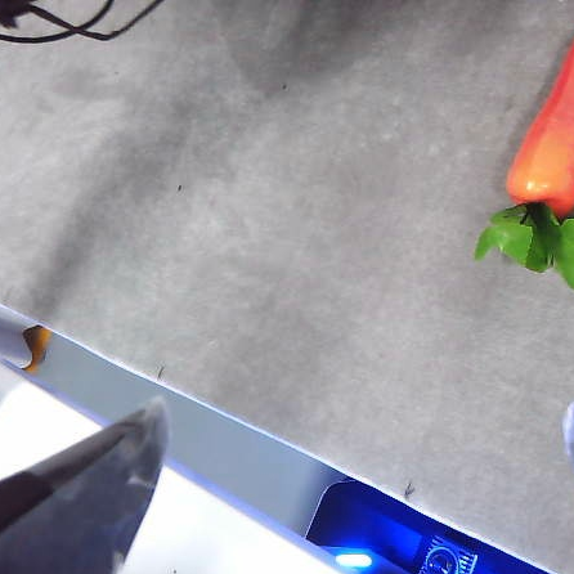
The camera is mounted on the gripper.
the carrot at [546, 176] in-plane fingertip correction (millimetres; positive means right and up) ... 95, 24
